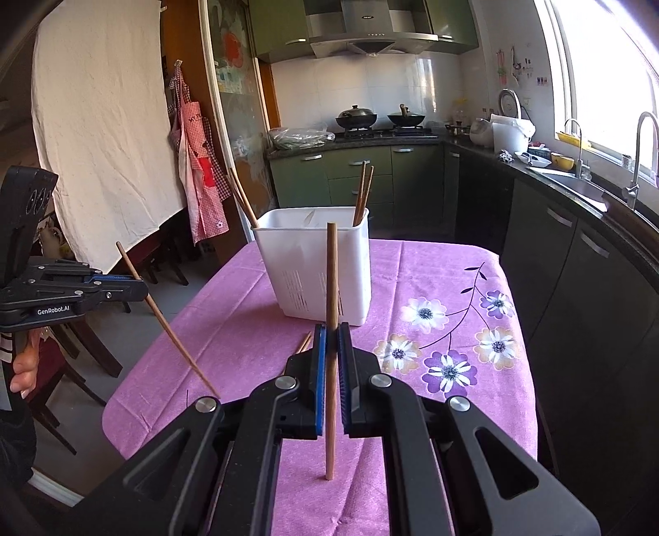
The holder located at (313, 264) sits 0.310 m from the camera.
Pixel (290, 317) sits 0.396 m from the camera.
Taking depth into account, the holder located at (313, 264) and the hanging apron located at (198, 165) are 1.154 m apart.
